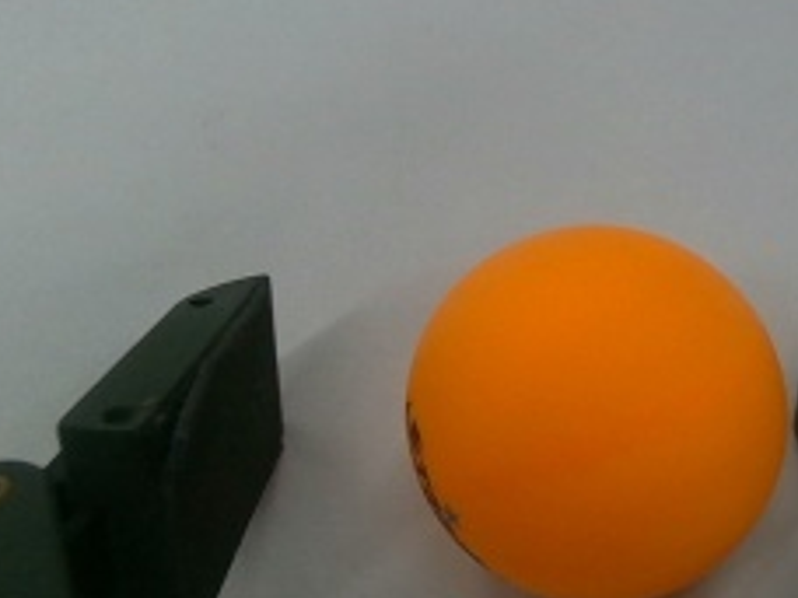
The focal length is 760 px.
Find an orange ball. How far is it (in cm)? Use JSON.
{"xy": [600, 393], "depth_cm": 6.9}
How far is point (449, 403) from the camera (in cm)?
7.4
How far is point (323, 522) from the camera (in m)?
0.10
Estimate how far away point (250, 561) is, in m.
0.10
